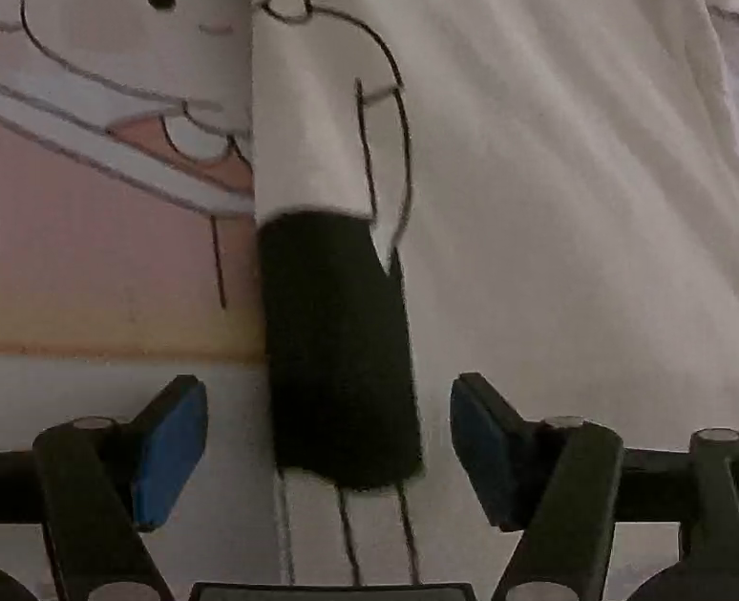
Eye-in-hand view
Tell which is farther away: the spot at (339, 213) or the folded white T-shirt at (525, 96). folded white T-shirt at (525, 96)
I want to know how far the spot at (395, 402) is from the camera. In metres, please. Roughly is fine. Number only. 0.16
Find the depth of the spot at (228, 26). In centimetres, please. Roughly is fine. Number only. 21
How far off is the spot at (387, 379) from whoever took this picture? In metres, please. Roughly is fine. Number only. 0.17
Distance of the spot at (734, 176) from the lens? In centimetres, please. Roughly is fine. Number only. 29
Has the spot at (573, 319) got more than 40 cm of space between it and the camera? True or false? false
